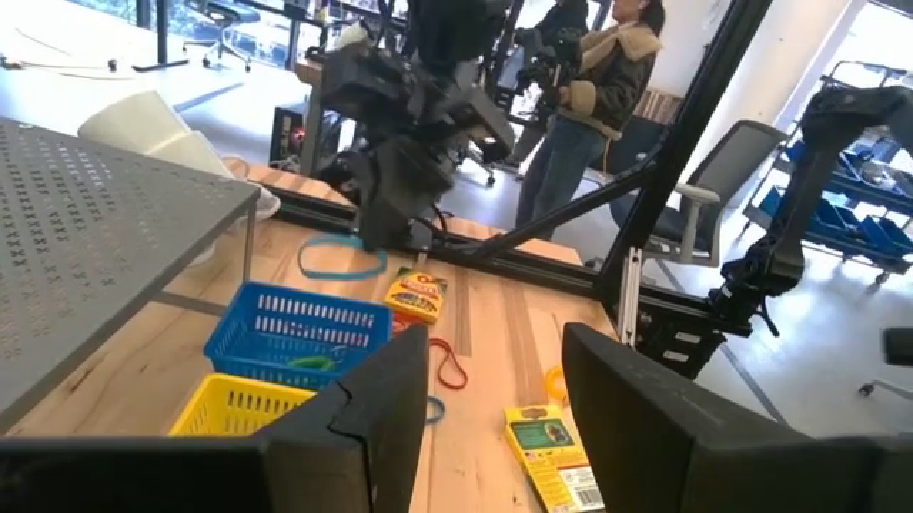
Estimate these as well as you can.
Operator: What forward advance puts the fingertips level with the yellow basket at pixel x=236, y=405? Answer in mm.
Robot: About 202 mm.
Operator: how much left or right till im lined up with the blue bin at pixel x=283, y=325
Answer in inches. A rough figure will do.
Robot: 8 in left.
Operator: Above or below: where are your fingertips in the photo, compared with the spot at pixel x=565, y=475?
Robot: Above.
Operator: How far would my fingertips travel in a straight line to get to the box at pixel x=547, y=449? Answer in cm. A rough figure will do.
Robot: About 38 cm.
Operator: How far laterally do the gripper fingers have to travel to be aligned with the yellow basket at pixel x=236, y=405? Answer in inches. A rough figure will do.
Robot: 7 in left.
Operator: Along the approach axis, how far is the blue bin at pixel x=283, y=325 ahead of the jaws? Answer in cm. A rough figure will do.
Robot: About 33 cm.
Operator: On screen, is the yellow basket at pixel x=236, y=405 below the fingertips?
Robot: Yes.
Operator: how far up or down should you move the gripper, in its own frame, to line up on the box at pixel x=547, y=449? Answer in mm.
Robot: 269 mm down.
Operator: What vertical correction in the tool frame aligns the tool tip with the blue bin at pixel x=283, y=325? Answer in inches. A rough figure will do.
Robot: 7 in down.
